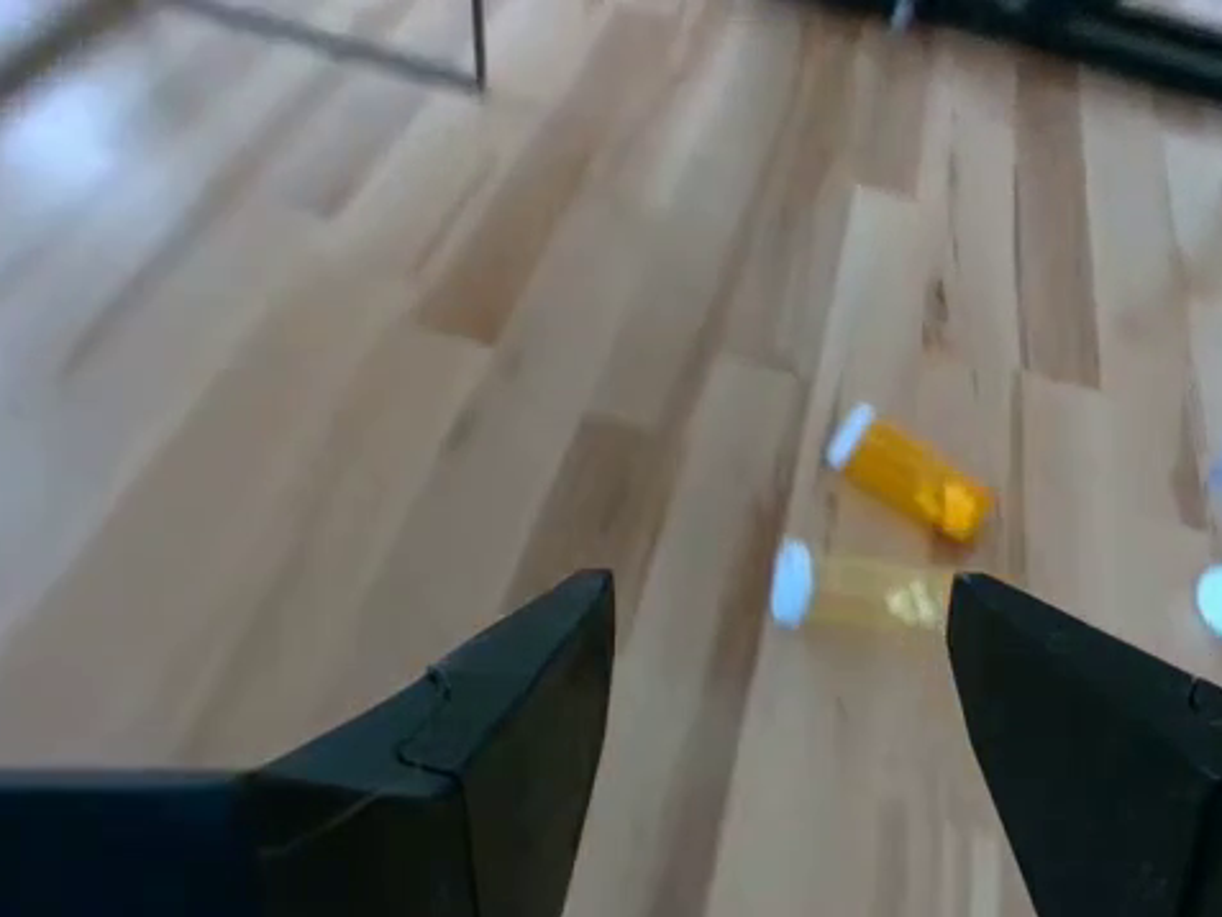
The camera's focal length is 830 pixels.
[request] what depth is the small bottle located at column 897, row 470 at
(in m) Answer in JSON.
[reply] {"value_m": 0.320}
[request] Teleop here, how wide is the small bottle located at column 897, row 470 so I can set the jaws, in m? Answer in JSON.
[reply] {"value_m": 0.026}
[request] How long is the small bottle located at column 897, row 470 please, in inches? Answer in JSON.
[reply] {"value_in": 2.6}
